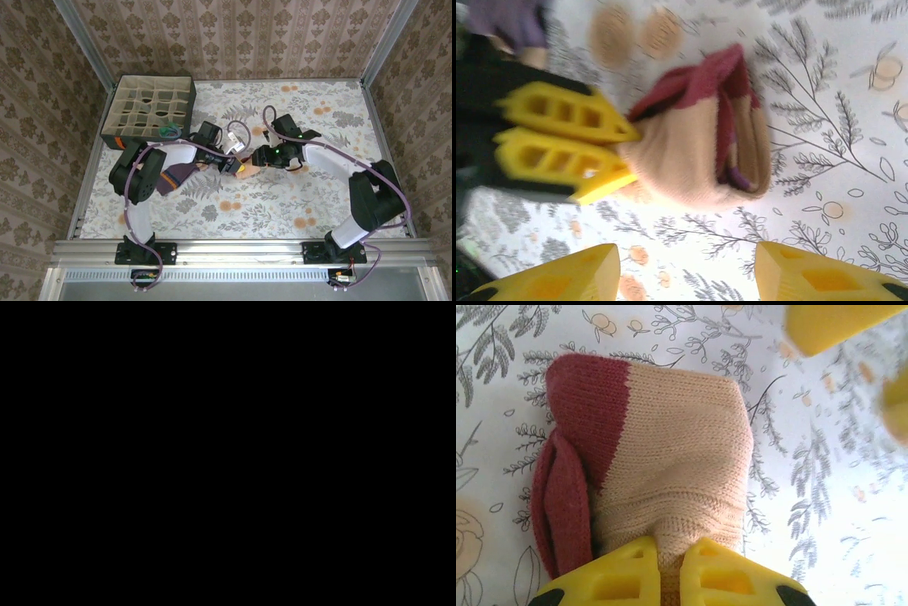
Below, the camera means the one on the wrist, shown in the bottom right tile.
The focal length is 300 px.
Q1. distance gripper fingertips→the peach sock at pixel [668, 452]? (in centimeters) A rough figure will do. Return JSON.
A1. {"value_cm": 3}

